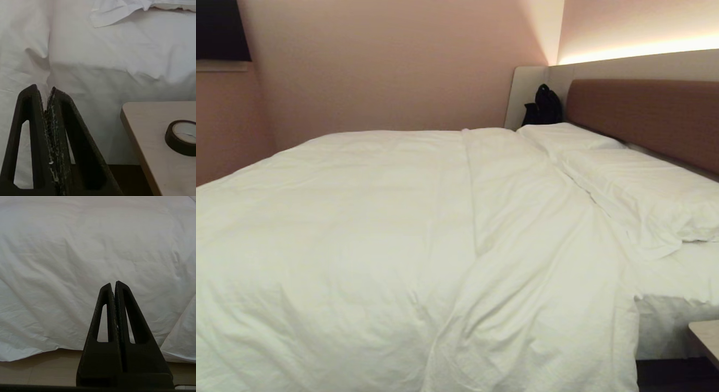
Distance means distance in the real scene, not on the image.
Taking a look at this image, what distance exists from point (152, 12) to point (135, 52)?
132mm

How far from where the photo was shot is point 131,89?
541 mm

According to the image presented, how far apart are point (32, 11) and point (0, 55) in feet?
0.311

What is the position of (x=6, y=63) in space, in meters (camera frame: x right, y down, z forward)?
(-0.128, -0.050, 0.415)

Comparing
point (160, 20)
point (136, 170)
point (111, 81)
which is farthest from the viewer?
point (136, 170)

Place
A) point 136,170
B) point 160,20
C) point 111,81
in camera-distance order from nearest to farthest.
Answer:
point 111,81 < point 160,20 < point 136,170

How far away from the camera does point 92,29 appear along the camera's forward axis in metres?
0.566

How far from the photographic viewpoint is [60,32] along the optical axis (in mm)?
545

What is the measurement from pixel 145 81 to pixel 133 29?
10.3 centimetres

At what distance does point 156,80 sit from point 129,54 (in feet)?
0.203

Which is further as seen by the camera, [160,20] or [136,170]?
[136,170]

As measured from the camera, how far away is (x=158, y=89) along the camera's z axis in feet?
1.797

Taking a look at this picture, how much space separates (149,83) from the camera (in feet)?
1.779

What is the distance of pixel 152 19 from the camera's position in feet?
2.005

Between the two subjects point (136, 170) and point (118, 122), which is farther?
point (136, 170)

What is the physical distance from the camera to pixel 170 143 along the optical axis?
43.9cm

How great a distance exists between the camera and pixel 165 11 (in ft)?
2.123

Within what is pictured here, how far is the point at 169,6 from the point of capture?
0.640m

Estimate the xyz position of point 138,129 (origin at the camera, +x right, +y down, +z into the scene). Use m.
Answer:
(0.054, 0.045, 0.463)

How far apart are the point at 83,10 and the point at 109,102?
0.211m

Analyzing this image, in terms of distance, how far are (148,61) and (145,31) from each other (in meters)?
0.067

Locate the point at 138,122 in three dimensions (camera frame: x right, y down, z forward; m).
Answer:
(0.056, 0.036, 0.476)
